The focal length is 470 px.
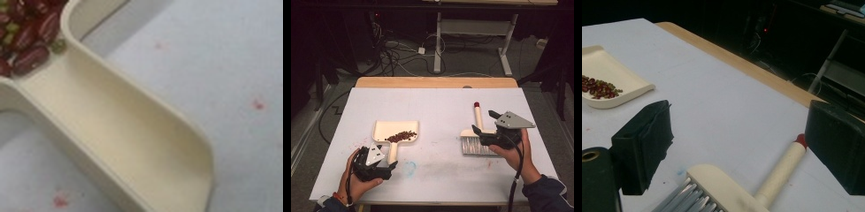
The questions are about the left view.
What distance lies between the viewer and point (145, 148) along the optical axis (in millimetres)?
149

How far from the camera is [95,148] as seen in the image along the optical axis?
0.494 feet

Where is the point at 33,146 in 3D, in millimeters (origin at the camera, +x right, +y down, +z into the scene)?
(-36, 13, 154)

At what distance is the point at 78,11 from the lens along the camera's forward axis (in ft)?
0.54

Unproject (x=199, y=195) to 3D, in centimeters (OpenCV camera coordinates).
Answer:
(1.7, 2.7, 13.8)

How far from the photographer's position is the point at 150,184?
14.2 cm

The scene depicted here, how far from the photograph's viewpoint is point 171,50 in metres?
0.17

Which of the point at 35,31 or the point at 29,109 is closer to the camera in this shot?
the point at 29,109

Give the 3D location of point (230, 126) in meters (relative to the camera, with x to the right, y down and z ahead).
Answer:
(0.028, 0.007, 0.150)

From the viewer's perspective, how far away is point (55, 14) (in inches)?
7.11

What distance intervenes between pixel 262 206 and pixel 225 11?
75 millimetres

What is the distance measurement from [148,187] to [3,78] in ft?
0.19

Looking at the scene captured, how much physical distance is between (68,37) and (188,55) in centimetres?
4.2

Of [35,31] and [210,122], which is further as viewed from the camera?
[35,31]

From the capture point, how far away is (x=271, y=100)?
6.03 inches

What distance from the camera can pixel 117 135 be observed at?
15.3 centimetres

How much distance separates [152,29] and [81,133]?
49mm

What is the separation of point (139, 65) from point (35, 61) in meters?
0.04

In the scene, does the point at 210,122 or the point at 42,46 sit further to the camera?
the point at 42,46

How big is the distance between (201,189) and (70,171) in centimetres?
4.2

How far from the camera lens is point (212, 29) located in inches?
6.78
